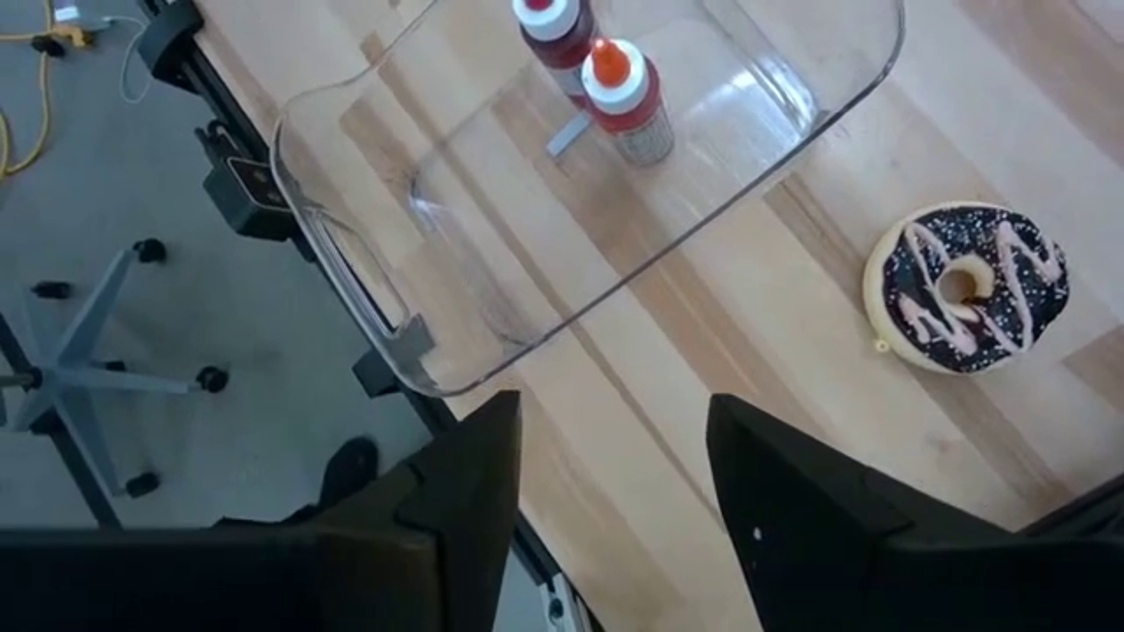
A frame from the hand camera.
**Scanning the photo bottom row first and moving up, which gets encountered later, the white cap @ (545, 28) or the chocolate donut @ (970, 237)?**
The white cap.

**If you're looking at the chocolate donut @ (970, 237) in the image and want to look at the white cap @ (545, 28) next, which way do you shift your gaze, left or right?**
Left.

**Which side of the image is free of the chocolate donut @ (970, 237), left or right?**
Left.

